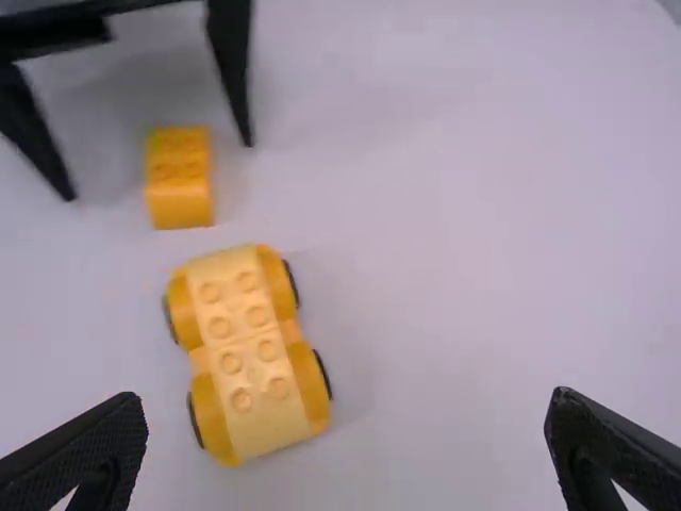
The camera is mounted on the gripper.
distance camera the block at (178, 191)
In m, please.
From where the picture was taken, the block at (178, 191) is about 0.212 m away.
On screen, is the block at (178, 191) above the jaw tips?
Yes.
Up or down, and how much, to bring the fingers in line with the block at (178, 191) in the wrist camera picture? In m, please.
In the wrist camera image, the vertical offset of the block at (178, 191) from the gripper's pointing line is 0.012 m up.
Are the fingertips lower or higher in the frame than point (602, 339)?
In the frame, the fingertips appear lower than point (602, 339).
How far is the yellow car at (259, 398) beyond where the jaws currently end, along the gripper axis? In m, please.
The approach depth from the fingertips to the yellow car at (259, 398) is about 0.057 m.
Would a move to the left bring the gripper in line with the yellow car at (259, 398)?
yes
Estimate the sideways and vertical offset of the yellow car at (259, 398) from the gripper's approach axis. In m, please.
The alignment correction needed for the yellow car at (259, 398) in gripper coordinates is 0.034 m left and 0.051 m down.
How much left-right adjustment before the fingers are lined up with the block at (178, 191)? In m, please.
Taken left-right from the claw, the block at (178, 191) is located 0.085 m left.
